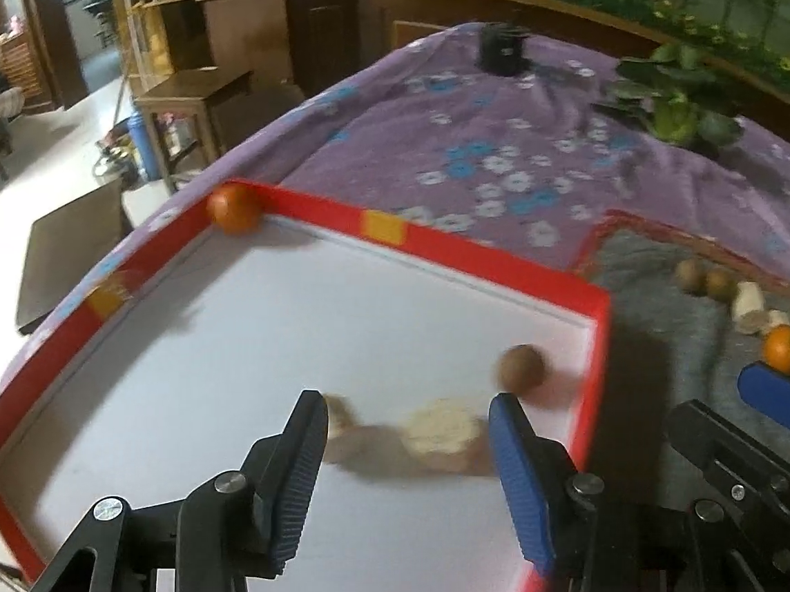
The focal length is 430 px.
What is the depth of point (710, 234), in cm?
29.7
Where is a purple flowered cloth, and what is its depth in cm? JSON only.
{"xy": [513, 165], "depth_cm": 34.1}
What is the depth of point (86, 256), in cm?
63.8
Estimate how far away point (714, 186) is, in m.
0.350
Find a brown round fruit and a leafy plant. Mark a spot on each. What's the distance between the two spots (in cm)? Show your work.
Brown round fruit: at (521, 370), depth ~ 18.2 cm
Leafy plant: at (681, 103), depth ~ 35.2 cm
Gap across the image ~ 34.9 cm
Depth gap = 35.2 - 18.2 = 17.0 cm
Total distance = sqrt(gap across the image**2 + depth gap**2) = sqrt(34.9**2 + 17.0**2) = 38.8 cm
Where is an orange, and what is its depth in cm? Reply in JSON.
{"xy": [233, 205], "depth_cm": 25.5}
